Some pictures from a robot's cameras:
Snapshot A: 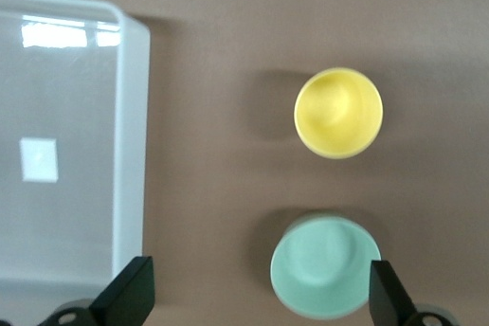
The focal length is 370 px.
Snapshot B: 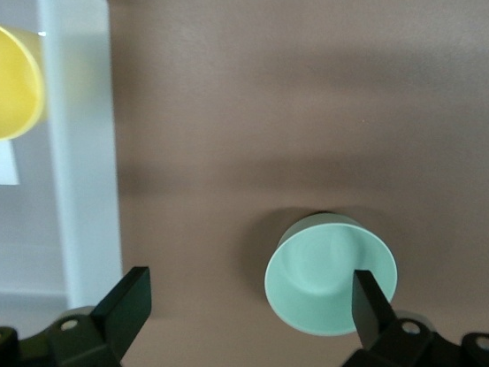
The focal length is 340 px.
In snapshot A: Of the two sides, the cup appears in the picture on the right.
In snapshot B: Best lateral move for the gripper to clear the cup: right.
